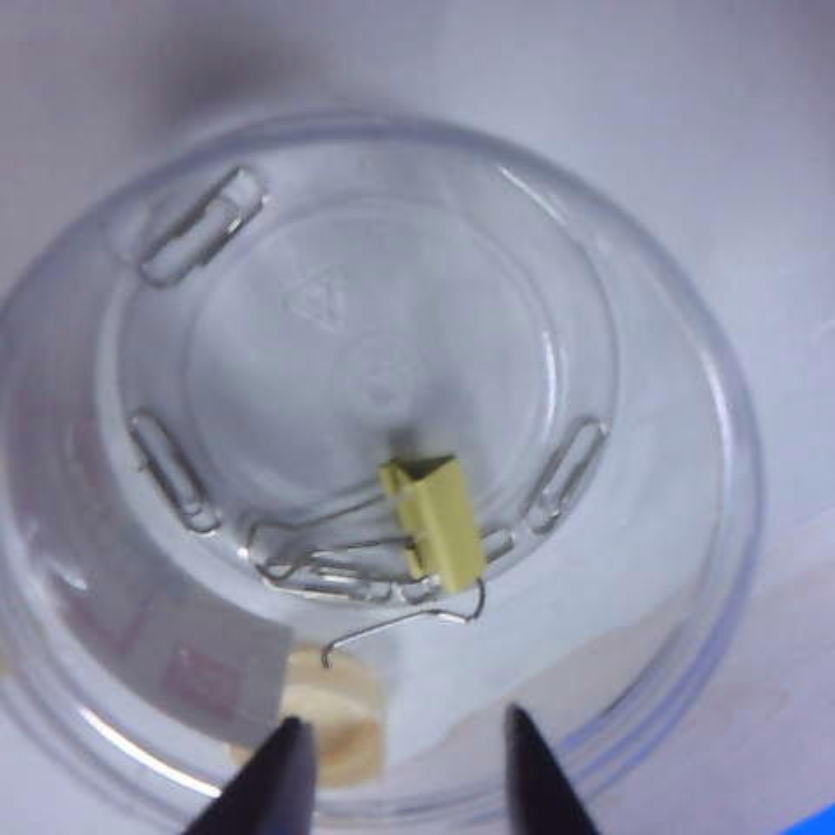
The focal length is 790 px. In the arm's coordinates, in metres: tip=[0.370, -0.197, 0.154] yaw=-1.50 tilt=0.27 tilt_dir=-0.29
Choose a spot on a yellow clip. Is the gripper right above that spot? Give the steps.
Yellow clip: pixel (428, 491)
Spot straight below the gripper: (411, 535)
Gap right in the image: about 0.003 m
Gap up in the image: about 0.009 m
Image right, in the arm's axes = (cos(yaw), sin(yaw)) = (cos(-1.50), sin(-1.50)) = (0.071, -0.997)
Image up, in the arm's axes = (-sin(yaw), cos(yaw)) = (0.997, 0.071)
Move = gap right * image right + gap up * image up = 0.003 * (0.071, -0.997) + 0.009 * (0.997, 0.071) = (0.009, -0.002) m
New position = tip + move = (0.370, -0.197) + (0.009, -0.002) = (0.379, -0.199) m
Length of the move = sqrt(0.009^2 + (-0.002)^2) = 0.009 m
Lined up (within 0.02 m)? 0.009 < 0.02, so yes
